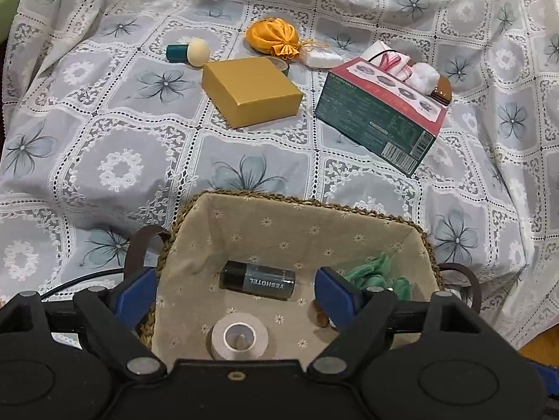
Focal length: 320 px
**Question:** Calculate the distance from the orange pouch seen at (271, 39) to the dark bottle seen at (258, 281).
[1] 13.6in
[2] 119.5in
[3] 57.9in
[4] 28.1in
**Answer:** 1

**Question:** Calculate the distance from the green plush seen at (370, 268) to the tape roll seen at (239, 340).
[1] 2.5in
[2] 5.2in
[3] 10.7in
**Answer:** 2

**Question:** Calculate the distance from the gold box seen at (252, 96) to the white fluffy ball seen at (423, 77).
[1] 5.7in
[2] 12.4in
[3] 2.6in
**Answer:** 2

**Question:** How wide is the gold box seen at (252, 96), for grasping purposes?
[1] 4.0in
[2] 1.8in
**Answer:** 1

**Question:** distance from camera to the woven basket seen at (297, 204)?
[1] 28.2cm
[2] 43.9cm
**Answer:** 1

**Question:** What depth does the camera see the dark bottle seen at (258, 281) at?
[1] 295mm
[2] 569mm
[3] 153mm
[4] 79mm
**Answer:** 1

